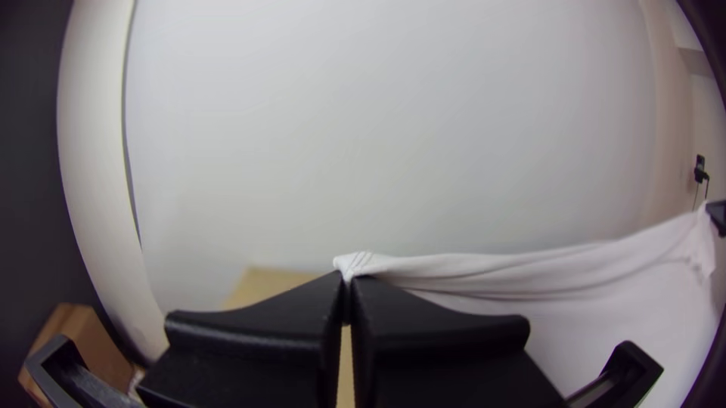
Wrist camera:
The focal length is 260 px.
[request] How far is the spot at pixel 466,55 from where the picture was taken? Use millimeters. Just the number.
[reply] 435
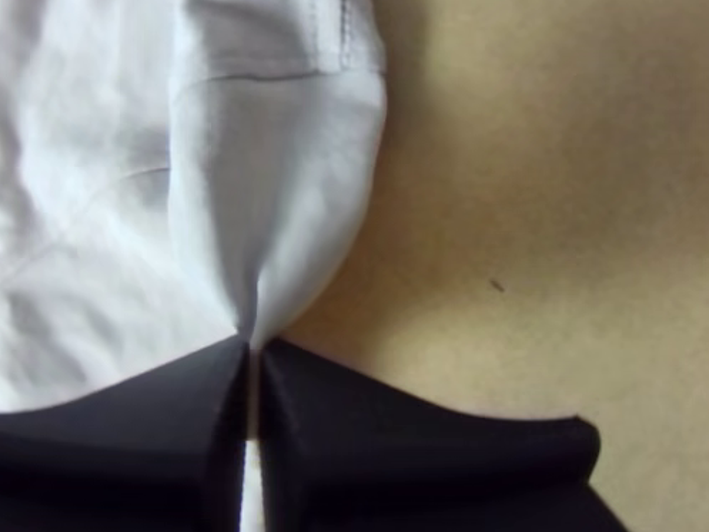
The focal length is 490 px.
[request] How far is the spot at pixel 123,24 from where the picture was taken? Use millimeters. Just the number.
[reply] 116
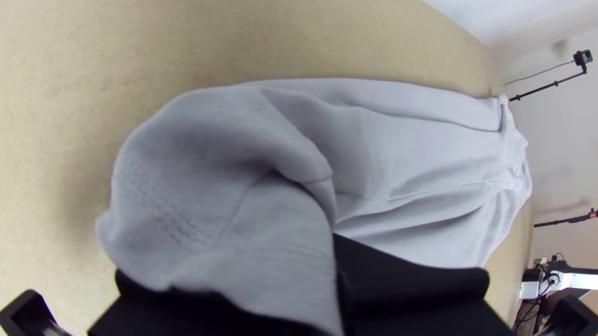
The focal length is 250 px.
[request] How far is the t-shirt at 405,150 from where the picture was taken? Use millimeters. Just the number.
[reply] 166
